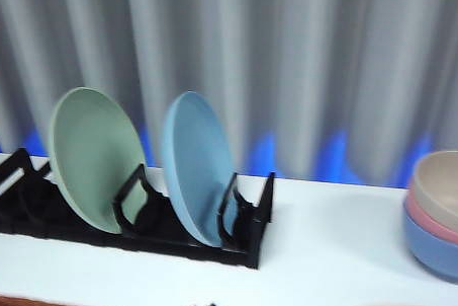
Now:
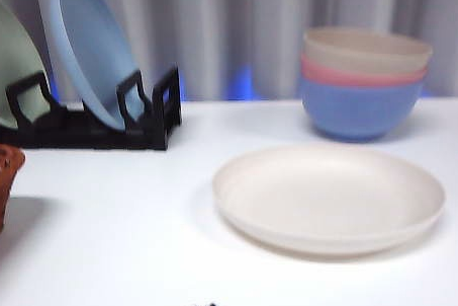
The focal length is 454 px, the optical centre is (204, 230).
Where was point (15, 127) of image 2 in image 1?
[117, 232]
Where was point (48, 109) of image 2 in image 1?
[145, 200]
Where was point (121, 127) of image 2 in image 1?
[218, 245]
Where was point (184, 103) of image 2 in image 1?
[273, 179]
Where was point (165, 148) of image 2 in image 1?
[258, 265]
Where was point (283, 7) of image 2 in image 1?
[389, 102]
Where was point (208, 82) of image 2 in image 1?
[300, 157]
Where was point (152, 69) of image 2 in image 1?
[243, 145]
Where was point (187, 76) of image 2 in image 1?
[278, 151]
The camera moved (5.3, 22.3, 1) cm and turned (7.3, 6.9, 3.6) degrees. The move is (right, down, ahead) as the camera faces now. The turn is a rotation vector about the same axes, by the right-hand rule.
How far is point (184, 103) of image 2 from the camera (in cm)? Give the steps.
Same point in image 1: (273, 179)
Lens distortion: small
Corrected for the turn = (273, 179) rotated by (-7.3, -6.9, -3.6) degrees = (216, 235)
Disparity in y = 235 - 103 = 132 px
Pixels from centre = 235 - 230 = 5 px
Depth = (focal length · move down - pixels from centre · move ahead) / disparity = (454 · 22.3 - 5 · 1) / 132 = (10124.2 - 5) / 132 = 10119.2 / 132 = 76.7 cm
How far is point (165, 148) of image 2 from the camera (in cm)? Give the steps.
Same point in image 1: (258, 265)
Lens distortion: small
Corrected for the turn = (258, 265) rotated by (-7.3, -6.9, -3.6) degrees = (207, 322)
Disparity in y = 322 - 148 = 174 px
Pixels from centre = 322 - 230 = 92 px
Depth = (focal length · move down - pixels from centre · move ahead) / disparity = (454 · 22.3 - 92 · 1) / 174 = (10124.2 - 92) / 174 = 10032.2 / 174 = 57.7 cm
